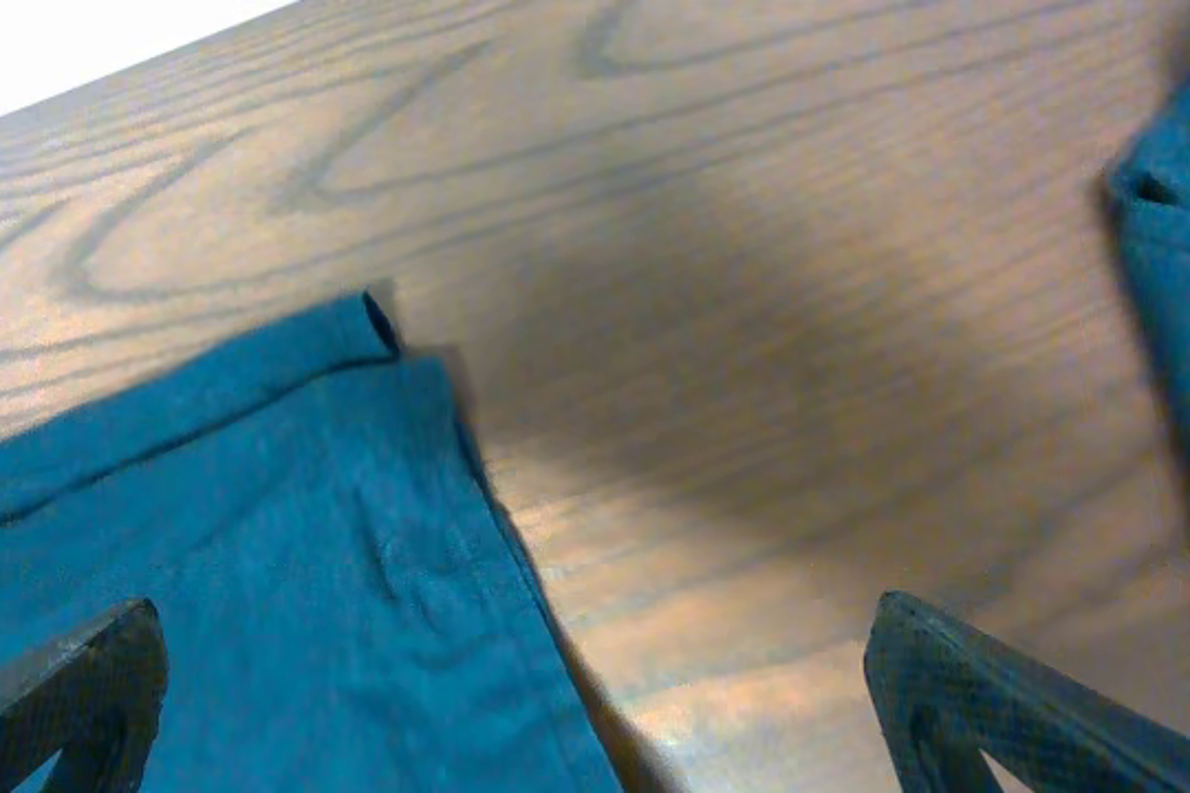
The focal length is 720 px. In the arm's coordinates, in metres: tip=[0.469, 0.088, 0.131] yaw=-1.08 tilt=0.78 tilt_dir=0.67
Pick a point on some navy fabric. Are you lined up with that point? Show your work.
Navy fabric: at (258, 494)
Where the gripper would land, going straight down: (587, 648)
Offset right in the picture ≈ -0.118 m
Offset up in the picture ≈ 0.052 m
Picture right, in the arm's axes = (cos(yaw), sin(yaw)) = (cos(-1.08), sin(-1.08)) = (0.471, -0.882)
Picture up, in the arm's axes = (-sin(yaw), cos(yaw)) = (0.882, 0.471)
Move = offset right × picture right + offset up × picture up = -0.118 × (0.471, -0.882) + 0.052 × (0.882, 0.471) = (-0.010, 0.129) m
Target = tip + move = (0.469, 0.088) + (-0.010, 0.129) = (0.459, 0.217) m
Length of the move = √((-0.010)² + 0.129²) = 0.129 m
Lined up (within 0.02 m)? 0.129 ≥ 0.02, so no
